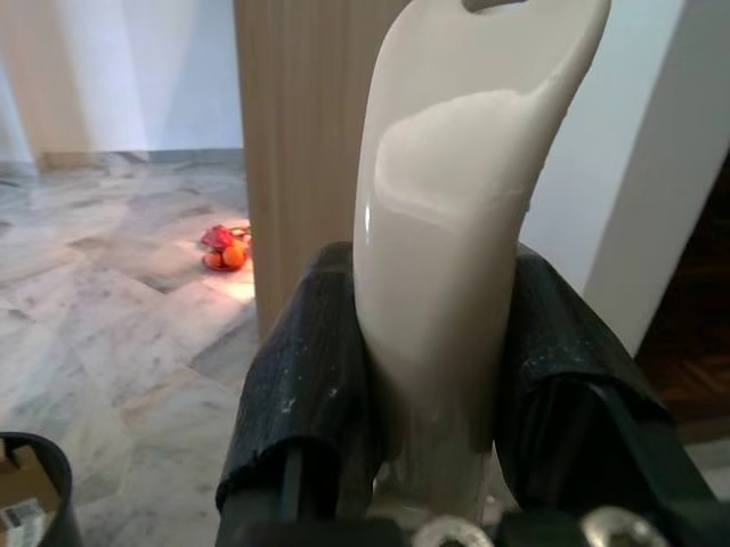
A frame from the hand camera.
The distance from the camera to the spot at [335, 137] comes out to 87.7 cm.
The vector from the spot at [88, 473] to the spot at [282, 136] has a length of 75.8 cm.
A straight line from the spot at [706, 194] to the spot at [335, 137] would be 58.9 cm long.
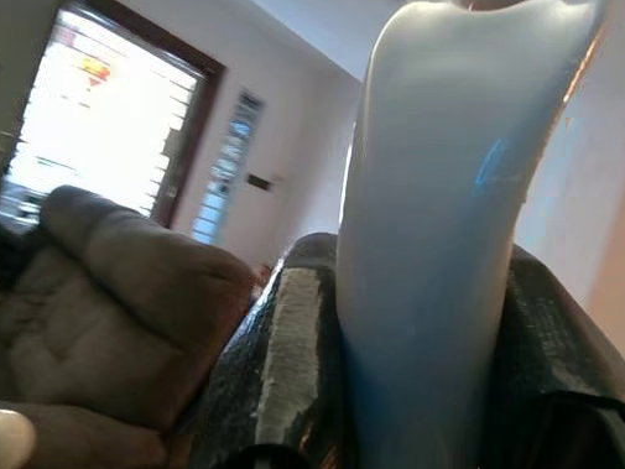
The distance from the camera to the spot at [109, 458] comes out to 88.3 cm.
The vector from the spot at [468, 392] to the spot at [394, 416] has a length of 1.0 cm.
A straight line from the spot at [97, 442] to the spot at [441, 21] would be 100.5 cm long.
